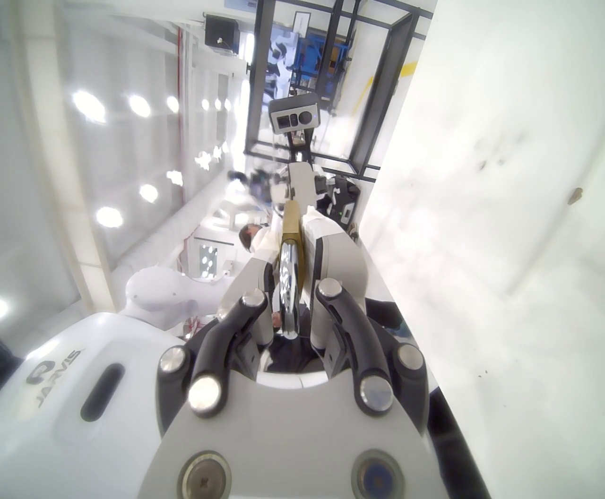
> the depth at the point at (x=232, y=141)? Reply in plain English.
The point at (x=232, y=141) appears at a camera distance of 5628 mm.
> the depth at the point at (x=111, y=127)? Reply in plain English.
The point at (x=111, y=127) appears at a camera distance of 3276 mm.
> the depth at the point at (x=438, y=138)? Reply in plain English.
The point at (x=438, y=138) appears at a camera distance of 353 mm.
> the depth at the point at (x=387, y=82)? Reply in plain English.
The point at (x=387, y=82) appears at a camera distance of 1142 mm.
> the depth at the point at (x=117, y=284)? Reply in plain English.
The point at (x=117, y=284) appears at a camera distance of 3794 mm.
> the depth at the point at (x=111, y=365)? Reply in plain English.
The point at (x=111, y=365) appears at a camera distance of 278 mm.
